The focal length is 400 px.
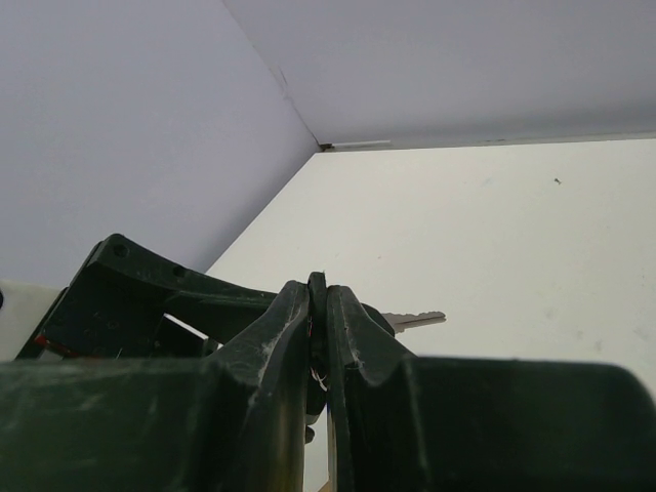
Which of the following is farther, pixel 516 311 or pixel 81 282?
pixel 516 311

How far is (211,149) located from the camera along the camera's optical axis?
76.9cm

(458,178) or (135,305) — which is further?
(458,178)

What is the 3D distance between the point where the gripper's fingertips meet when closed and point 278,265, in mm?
501

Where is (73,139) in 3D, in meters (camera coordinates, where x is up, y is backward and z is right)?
(0.161, -0.624, -0.395)

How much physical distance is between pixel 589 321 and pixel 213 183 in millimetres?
653

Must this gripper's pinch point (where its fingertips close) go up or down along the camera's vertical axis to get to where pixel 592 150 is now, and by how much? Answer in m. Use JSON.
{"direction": "up", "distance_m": 0.126}

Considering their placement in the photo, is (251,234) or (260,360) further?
(251,234)

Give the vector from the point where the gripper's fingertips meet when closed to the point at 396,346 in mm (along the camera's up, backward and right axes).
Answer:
(-4, 62, 18)

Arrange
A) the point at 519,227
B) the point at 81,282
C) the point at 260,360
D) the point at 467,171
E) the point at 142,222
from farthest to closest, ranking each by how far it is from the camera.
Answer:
the point at 142,222 > the point at 467,171 > the point at 519,227 > the point at 81,282 > the point at 260,360

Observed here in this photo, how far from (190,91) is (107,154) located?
18.4 cm

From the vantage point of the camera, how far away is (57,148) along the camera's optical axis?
614 millimetres

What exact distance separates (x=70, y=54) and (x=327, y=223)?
1.540ft

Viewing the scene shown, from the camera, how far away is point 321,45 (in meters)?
0.68

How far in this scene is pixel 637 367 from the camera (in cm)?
29.2

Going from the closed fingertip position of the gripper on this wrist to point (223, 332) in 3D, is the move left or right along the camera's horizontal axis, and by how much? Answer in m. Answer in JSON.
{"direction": "left", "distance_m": 0.055}

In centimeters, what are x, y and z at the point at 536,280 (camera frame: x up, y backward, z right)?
(-3.6, -38.5, 20.3)

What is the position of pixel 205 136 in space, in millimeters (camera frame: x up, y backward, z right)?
(200, -757, -226)

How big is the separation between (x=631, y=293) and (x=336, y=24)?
1.765ft

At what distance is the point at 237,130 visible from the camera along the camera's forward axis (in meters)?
0.79

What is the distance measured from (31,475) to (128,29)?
77.9 centimetres

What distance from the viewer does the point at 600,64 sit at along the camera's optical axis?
447 mm

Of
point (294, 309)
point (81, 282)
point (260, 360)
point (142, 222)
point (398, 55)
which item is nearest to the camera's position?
point (260, 360)

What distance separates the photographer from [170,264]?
215mm

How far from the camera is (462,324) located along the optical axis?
0.39 m

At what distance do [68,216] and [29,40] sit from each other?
0.26 metres

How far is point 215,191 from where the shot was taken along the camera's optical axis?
78.8 cm
